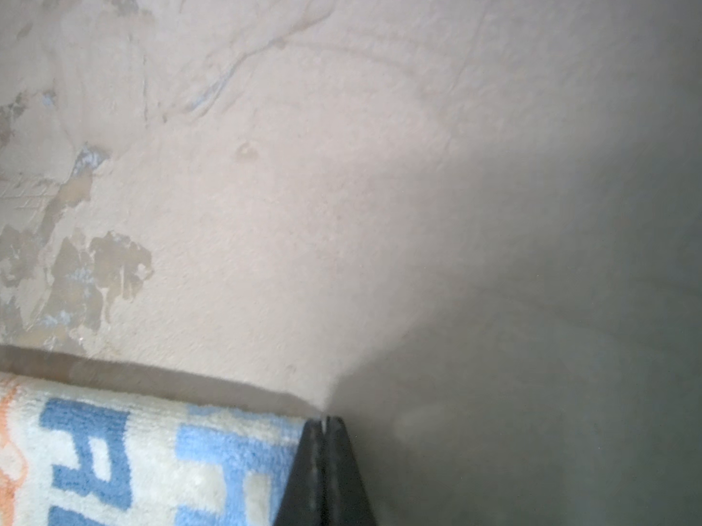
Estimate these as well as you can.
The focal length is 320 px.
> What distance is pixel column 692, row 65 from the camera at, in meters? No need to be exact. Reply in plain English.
It's roughly 0.09 metres from the lens.
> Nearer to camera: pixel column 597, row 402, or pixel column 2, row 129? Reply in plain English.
Pixel column 597, row 402 sits closer.
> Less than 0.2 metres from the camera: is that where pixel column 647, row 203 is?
Yes.
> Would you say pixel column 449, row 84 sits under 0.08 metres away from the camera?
No.
